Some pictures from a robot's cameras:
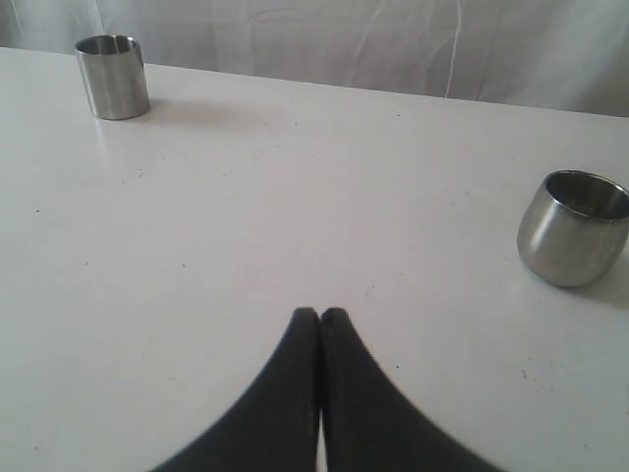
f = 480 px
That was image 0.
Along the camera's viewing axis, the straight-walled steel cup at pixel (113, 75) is 56.7 centimeters out.
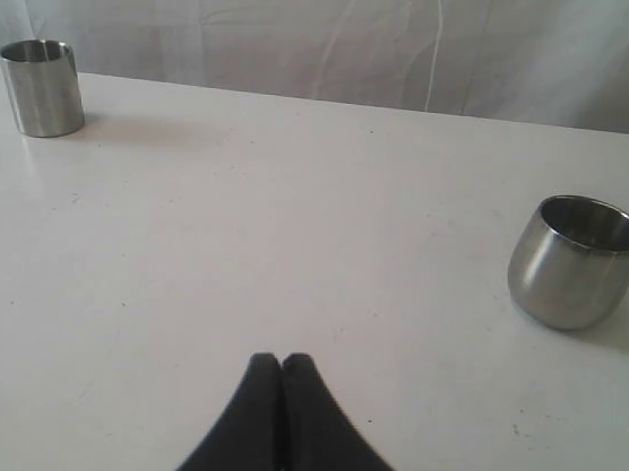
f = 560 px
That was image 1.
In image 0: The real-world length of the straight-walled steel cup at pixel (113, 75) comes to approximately 10.8 centimeters.
